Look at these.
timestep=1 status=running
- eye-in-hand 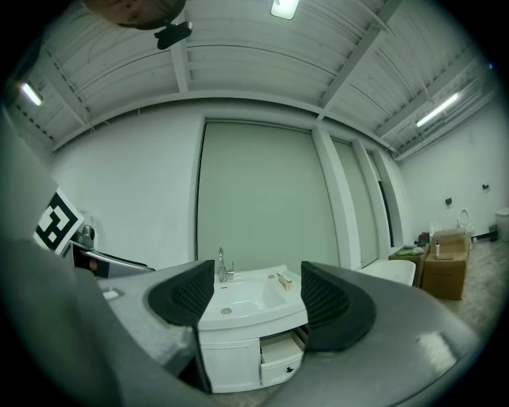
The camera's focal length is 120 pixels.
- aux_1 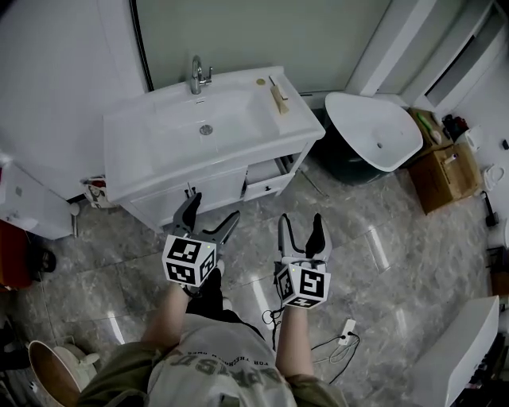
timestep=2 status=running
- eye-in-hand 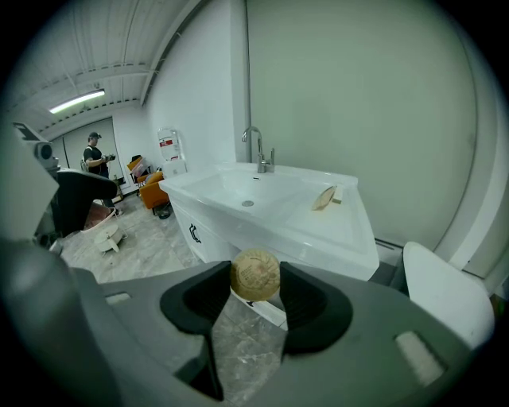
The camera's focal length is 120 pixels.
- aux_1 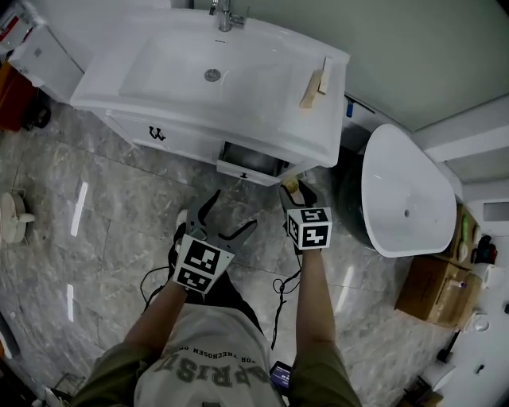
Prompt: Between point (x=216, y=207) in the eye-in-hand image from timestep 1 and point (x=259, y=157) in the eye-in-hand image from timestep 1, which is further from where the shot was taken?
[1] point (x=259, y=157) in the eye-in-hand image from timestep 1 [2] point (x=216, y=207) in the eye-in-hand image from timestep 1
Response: [1] point (x=259, y=157) in the eye-in-hand image from timestep 1

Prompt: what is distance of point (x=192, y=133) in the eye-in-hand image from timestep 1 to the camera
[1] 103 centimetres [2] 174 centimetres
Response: [1] 103 centimetres

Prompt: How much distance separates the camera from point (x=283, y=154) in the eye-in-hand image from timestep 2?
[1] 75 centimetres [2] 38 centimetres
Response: [1] 75 centimetres

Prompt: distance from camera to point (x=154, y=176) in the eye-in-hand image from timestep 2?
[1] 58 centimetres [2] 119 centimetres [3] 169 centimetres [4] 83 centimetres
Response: [3] 169 centimetres

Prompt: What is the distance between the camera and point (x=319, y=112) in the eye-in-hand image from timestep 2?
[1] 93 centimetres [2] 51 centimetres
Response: [2] 51 centimetres

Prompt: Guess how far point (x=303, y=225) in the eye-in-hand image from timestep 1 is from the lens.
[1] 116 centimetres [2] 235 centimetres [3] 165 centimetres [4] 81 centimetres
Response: [1] 116 centimetres

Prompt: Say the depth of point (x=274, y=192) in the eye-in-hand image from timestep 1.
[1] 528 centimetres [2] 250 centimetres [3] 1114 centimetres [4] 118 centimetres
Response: [4] 118 centimetres

